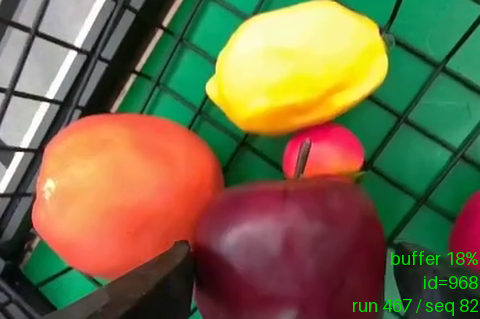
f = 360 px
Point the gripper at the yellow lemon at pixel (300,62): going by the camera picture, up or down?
up
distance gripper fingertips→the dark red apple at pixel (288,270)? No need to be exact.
22mm
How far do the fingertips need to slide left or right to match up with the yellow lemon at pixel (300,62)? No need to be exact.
right 2mm
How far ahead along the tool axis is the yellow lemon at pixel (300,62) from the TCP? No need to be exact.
32mm
